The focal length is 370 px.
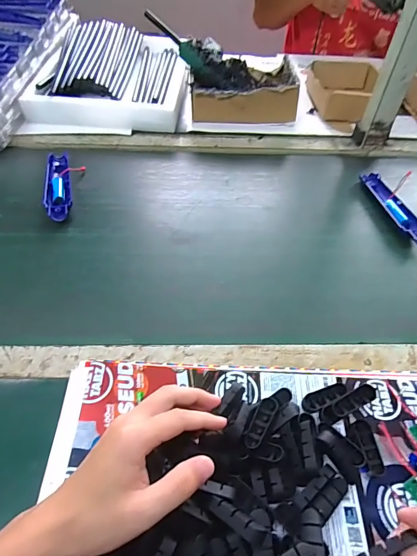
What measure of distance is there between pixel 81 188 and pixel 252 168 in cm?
29.8

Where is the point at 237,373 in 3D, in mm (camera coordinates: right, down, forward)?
(30, 100, 382)

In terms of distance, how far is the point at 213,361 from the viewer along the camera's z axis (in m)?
0.402

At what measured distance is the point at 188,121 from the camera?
71.2 cm

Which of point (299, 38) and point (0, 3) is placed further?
point (299, 38)

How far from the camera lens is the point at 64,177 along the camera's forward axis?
0.585 metres

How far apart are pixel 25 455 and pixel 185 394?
157 mm

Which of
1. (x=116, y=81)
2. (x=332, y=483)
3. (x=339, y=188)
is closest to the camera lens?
(x=332, y=483)

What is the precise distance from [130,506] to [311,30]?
48.59 inches

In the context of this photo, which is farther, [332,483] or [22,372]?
[22,372]

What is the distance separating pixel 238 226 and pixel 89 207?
0.234 m

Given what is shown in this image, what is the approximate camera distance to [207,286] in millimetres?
481

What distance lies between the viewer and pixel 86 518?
25.1 centimetres

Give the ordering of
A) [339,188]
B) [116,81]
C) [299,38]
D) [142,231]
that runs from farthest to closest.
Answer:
[299,38] → [116,81] → [339,188] → [142,231]

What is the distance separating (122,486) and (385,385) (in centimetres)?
27.6

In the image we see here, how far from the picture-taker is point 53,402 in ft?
1.183

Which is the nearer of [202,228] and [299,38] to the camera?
[202,228]

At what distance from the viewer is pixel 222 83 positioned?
0.728 meters

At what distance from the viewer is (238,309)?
1.525 feet

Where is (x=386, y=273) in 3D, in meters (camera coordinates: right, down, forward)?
(0.255, -0.007, 0.525)

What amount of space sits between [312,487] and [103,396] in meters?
0.206

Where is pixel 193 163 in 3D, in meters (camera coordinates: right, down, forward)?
(-0.028, -0.207, 0.660)

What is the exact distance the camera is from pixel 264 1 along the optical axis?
3.401 feet
